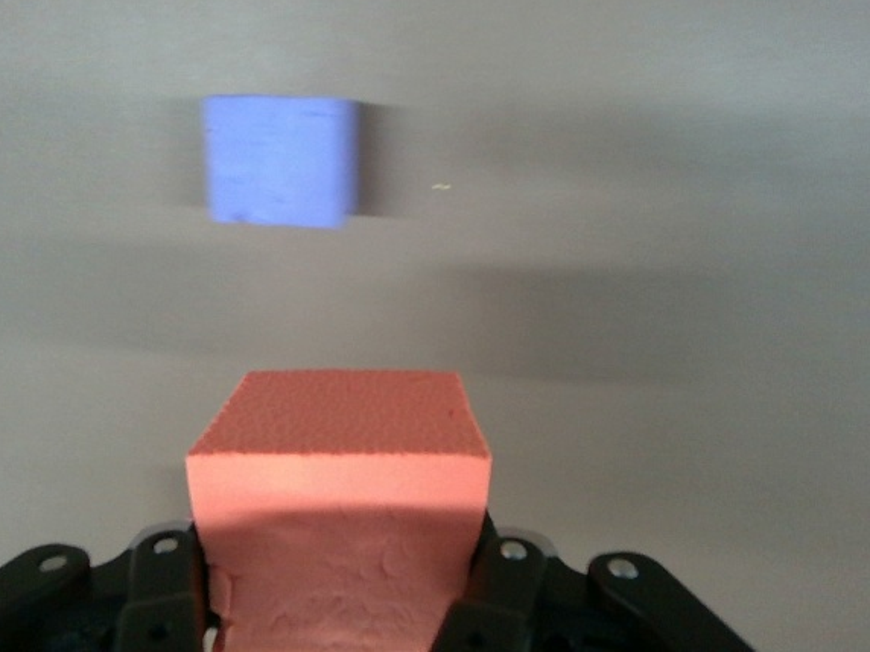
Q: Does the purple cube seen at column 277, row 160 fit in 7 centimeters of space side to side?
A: yes
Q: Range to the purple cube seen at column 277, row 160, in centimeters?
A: 26.6 centimeters
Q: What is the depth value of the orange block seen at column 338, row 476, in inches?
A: 4.6 inches
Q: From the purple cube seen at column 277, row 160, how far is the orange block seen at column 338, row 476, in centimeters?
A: 18.1 centimeters
